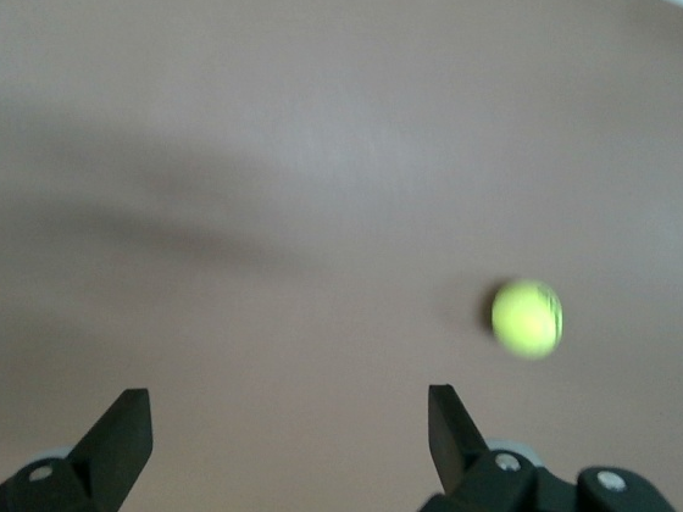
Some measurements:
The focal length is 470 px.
(1) Test item: indicate whether the tennis ball is located left or right of the gripper.
Solution: right
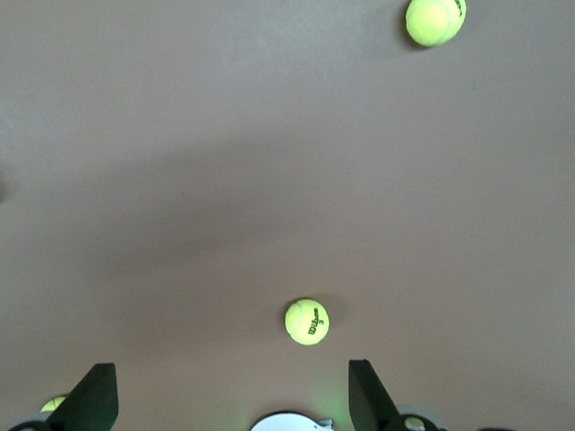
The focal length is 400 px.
(2) Test item: indicate whether the tennis ball at <308, 319> is located left or right of the gripper.
Solution: right
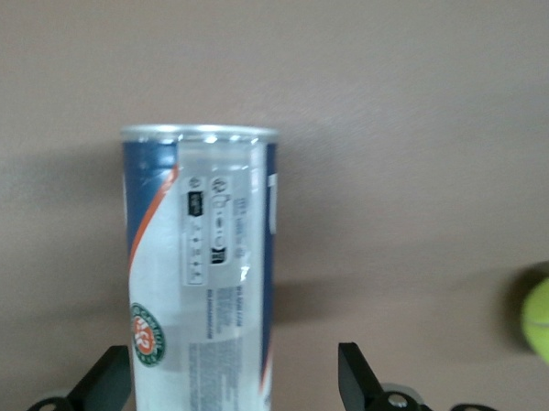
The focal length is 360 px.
(3) Test item: indicate whether the can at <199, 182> is located left or right of the gripper.
Solution: left
